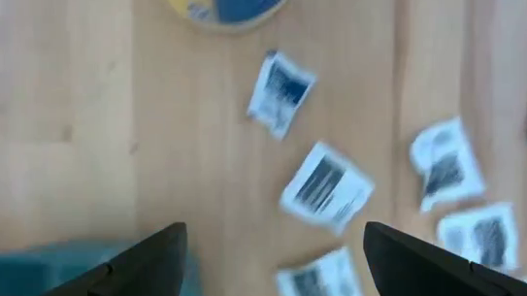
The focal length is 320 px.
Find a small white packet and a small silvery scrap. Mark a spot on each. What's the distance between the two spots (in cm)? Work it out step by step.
Small white packet: at (444, 161), depth ~ 21.8 cm
Small silvery scrap: at (477, 232), depth ~ 21.9 cm
Difference in the image plane ~ 5.6 cm
Depth difference = 21.9 - 21.8 = 0.1 cm
Distance = sqrt(difference in the image plane**2 + depth difference**2) = sqrt(5.6**2 + 0.1**2) = 5.6 cm
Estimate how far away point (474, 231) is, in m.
0.22
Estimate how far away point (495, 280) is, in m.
0.06
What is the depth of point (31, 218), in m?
0.24
